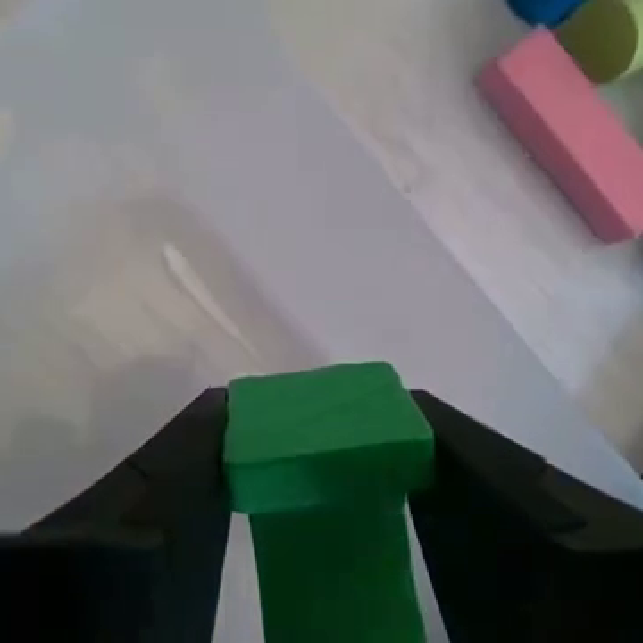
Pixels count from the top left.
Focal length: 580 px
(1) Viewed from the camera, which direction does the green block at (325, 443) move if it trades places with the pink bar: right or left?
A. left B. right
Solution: B
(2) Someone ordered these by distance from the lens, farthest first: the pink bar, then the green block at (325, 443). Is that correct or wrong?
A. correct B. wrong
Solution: A
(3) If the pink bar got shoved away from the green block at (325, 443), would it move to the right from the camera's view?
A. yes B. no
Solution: A
